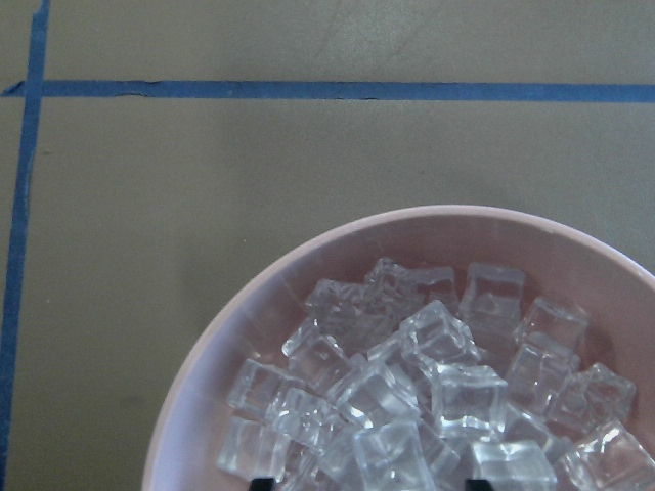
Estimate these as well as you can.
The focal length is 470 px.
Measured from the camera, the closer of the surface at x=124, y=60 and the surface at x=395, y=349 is the surface at x=395, y=349.
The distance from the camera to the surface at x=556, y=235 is 16cm.
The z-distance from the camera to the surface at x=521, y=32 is 27cm.
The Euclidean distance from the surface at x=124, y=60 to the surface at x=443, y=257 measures 21cm.
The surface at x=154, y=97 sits 27cm from the camera.
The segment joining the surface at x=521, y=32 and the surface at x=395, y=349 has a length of 19cm.
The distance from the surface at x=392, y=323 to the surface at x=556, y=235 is 8cm.
